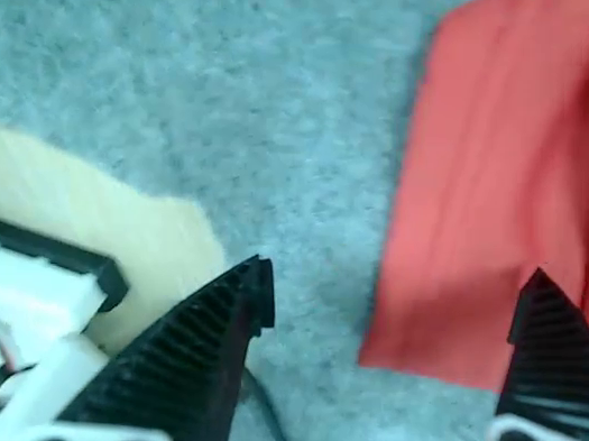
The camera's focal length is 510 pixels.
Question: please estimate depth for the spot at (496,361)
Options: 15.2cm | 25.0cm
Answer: 15.2cm

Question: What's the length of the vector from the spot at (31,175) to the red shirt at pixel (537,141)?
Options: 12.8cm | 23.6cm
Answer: 12.8cm

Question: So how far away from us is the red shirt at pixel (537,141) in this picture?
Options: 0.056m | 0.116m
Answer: 0.116m

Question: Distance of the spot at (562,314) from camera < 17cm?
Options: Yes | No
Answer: Yes

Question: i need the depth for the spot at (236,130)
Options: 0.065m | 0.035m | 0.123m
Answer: 0.123m

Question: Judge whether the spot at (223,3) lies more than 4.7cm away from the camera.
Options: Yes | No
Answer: Yes

